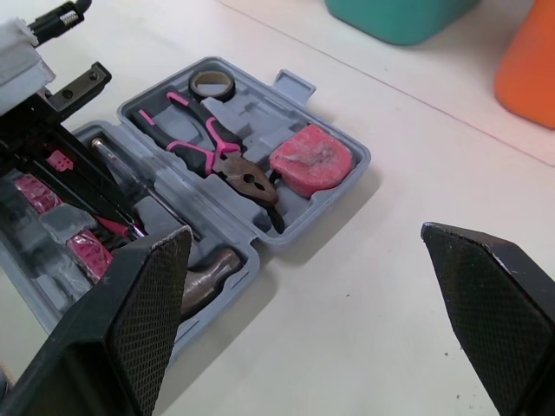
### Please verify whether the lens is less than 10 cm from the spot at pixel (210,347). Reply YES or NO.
NO

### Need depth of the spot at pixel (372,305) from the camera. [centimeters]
22.1 cm

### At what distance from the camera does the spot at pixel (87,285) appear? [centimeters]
21.2 cm

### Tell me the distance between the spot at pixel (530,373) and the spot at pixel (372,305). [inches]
6.5 in

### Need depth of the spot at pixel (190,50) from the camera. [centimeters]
37.3 cm

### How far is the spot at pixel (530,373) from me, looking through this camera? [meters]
0.060 m

